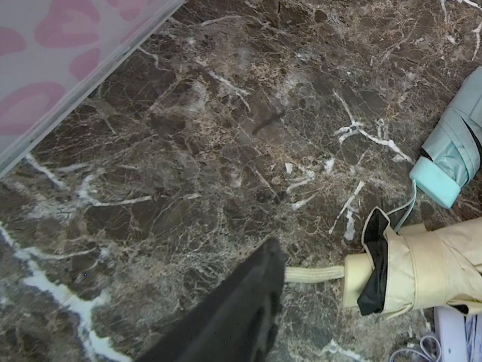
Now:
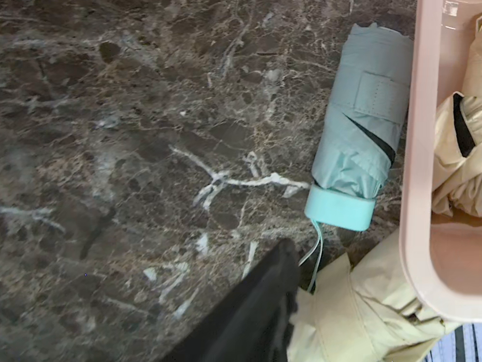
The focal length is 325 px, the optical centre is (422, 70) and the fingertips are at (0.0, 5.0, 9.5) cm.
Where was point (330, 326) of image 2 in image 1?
[420, 252]
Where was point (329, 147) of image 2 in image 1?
[443, 135]
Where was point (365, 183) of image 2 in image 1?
[460, 172]
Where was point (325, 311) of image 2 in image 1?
[416, 243]
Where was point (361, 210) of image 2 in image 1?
[453, 189]
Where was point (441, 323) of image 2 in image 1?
out of view
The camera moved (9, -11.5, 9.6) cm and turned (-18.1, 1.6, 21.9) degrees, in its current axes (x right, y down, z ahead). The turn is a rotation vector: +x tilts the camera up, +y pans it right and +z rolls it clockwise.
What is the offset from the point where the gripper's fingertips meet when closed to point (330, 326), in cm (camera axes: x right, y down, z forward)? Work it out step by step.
Same point in image 1: (420, 252)
Lens distortion: small
Without the rotation = (420, 252) rotated by (18.1, -1.6, -21.9) degrees = (454, 127)
Shift in y = 127 − 326 = -199 px
Pixels from centre = 127 − 70 = 57 px
Depth = (focal length × move down − pixels from centre × move ahead) / shift = (325 × (-11.5) − 57 × 9.6) / (-199) = (-3737.5 − 547.2) / (-199) = -4284.7 / (-199) = 21.5 cm
Right of the camera ≈ -6.1 cm
Down from the camera ≈ 15.8 cm
Offset = (right, down, depth) − fingertips = (-6.1, 15.8, 21.5) − (0.0, 5.0, 9.5) = (-6.1, 10.8, 12.0) cm
Is that point where the fingertips would close? no
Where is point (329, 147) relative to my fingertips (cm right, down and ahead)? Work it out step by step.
Same point in image 1: (443, 135)
Lens distortion: small
Without the rotation = (443, 135) rotated by (18.1, -1.6, -21.9) degrees = (437, 23)
Shift in y = 23 − 147 = -124 px
Pixels from centre = 23 − 70 = -47 px
Depth = (focal length × move down − pixels from centre × move ahead) / shift = (325 × (-11.5) − (-47) × 9.6) / (-124) = (-3737.5 − (-451.2)) / (-124) = -3286.3 / (-124) = 26.5 cm
Right of the camera ≈ -7.5 cm
Down from the camera ≈ 5.9 cm
Offset = (right, down, depth) − fingertips = (-7.5, 5.9, 26.5) − (0.0, 5.0, 9.5) = (-7.5, 0.9, 17.0) cm
Is that point where the fingertips would close? no
